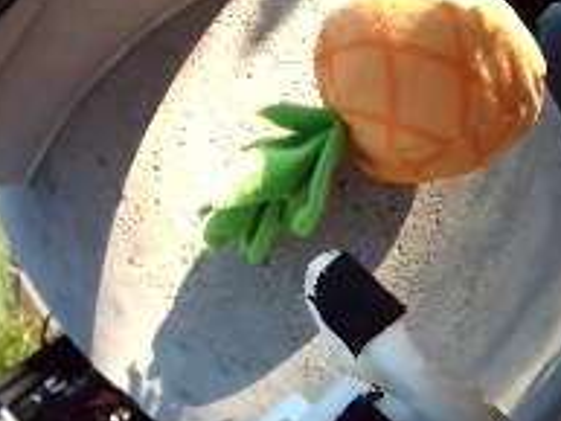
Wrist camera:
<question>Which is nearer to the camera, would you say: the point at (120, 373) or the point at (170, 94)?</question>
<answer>the point at (170, 94)</answer>
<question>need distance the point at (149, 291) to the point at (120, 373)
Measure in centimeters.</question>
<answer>16.4 centimeters</answer>
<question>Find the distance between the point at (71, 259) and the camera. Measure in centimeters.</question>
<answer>16.3 centimeters</answer>
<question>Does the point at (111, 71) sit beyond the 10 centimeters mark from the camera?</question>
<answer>yes</answer>
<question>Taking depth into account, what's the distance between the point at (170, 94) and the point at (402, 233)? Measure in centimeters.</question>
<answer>17.0 centimeters</answer>
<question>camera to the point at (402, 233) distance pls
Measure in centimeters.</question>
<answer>12.4 centimeters</answer>
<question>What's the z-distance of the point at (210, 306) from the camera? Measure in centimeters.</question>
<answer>14.4 centimeters</answer>
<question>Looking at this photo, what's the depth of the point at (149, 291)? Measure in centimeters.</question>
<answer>15.1 centimeters</answer>
